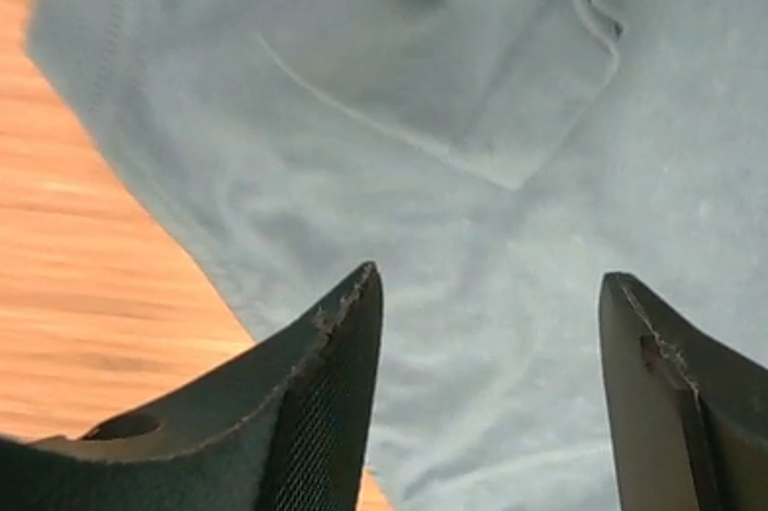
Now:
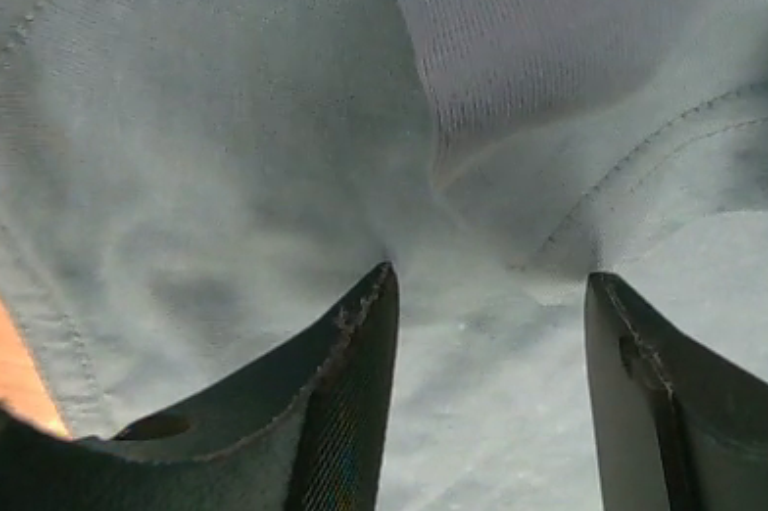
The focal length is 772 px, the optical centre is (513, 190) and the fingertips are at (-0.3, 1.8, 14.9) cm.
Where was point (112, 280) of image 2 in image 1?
[231, 224]
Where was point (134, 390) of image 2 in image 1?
[267, 296]
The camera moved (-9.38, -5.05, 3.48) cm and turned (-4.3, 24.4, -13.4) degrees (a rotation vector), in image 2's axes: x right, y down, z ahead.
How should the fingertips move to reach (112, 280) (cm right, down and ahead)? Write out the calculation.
Match in image 1: (231, 224)
Lens distortion: small
With the camera's turn undone = (231, 224) rotated by (4.3, -24.4, 13.4) degrees = (-236, 32)
Disparity in x = -236 - 112 = -348 px
Pixels from centre = -236 - 513 = -749 px
Depth = (focal length * move right - pixels from centre * move ahead) / disparity = (772 * (-9.38) - (-749) * 3.48) / (-348) = (-7241.36 - (-2606.52)) / (-348) = -4634.84 / (-348) = 13.3 cm
Right of the camera = (x - centre x) * depth / focal length = (112 - 513) * 13.3 / 772 = -6.9 cm
Down from the camera = (y - centre y) * depth / focal length = (280 - 190) * 13.3 / 772 = 1.6 cm
Offset = (right, down, depth) - fingertips = (-6.9, 1.6, 13.3) - (-0.3, 1.8, 14.9) = (-6.6, -0.2, -1.6) cm
If I closed now, would that point be between the fingertips? no
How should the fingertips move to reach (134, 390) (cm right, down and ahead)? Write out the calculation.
Match in image 1: (267, 296)
Lens distortion: small
With the camera's turn undone = (267, 296) rotated by (4.3, -24.4, 13.4) degrees = (-196, 136)
Disparity in x = -196 - 134 = -330 px
Pixels from centre = -196 - 513 = -709 px
Depth = (focal length * move right - pixels from centre * move ahead) / disparity = (772 * (-9.38) - (-709) * 3.48) / (-330) = (-7241.36 - (-2467.32)) / (-330) = -4774.04 / (-330) = 14.5 cm
Right of the camera = (x - centre x) * depth / focal length = (134 - 513) * 14.5 / 772 = -7.1 cm
Down from the camera = (y - centre y) * depth / focal length = (390 - 190) * 14.5 / 772 = 3.8 cm
Offset = (right, down, depth) - fingertips = (-7.1, 3.8, 14.5) - (-0.3, 1.8, 14.9) = (-6.8, 2.0, -0.4) cm
If I closed now, would that point be between the fingertips? no
